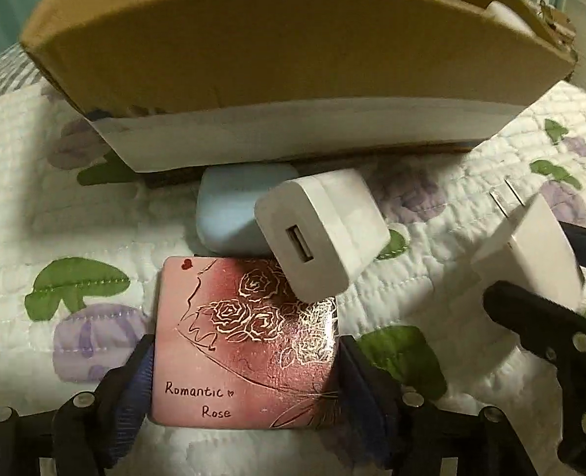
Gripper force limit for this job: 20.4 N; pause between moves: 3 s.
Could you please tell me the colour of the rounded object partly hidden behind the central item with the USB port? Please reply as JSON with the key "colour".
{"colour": "pale blue"}

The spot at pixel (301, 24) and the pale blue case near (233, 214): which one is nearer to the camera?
the spot at pixel (301, 24)

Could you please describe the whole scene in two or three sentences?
A cardboard box sits on a quilt patterned with purple flowers and green leaves. In front of it are a white USB charger, a pale blue rounded object and a shiny pink and red square marked "Romantic Rose", which lies between two dark gripper fingers. At the right edge, a white plug with two metal prongs is next to another dark jointed part.

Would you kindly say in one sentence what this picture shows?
The picture shows a dark gripper around a square item decorated with roses, with chargers and a cardboard box nearby on a floral quilt.

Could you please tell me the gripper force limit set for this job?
The gripper force limit is 20.4 N.

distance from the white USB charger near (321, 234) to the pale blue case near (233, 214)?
roughly 0.044 meters

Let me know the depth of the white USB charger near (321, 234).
roughly 0.091 meters

